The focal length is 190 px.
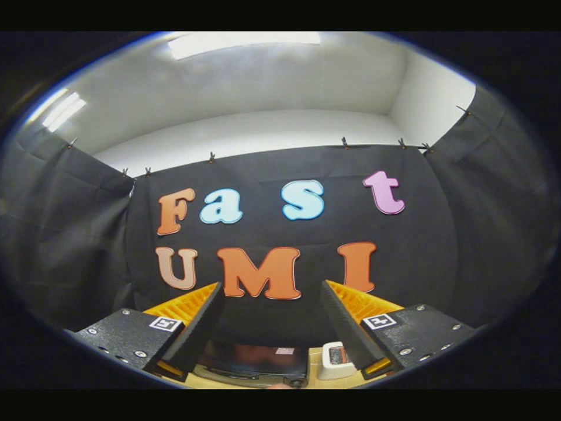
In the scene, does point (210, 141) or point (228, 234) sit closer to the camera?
point (228, 234)

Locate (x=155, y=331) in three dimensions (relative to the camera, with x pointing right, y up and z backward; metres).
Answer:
(-0.059, -0.065, -0.057)

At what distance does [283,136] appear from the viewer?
6.772ft

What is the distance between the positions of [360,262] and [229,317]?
0.628 m

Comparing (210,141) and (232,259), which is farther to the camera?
(210,141)

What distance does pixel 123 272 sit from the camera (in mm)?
850

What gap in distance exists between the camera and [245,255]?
0.794 metres

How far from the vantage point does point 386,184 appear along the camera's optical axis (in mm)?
856

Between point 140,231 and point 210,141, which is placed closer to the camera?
point 140,231

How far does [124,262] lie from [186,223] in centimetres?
59.7

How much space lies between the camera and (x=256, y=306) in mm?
708

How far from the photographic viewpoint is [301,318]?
66.6cm

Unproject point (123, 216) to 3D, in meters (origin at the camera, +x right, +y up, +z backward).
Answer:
(-1.057, -0.033, -0.974)

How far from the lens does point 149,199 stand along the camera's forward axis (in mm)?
1009

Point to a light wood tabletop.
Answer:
[314,368]

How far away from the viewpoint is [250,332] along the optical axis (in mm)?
664

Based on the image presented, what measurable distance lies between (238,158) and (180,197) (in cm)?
41.3

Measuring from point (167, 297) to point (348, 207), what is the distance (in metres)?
1.064
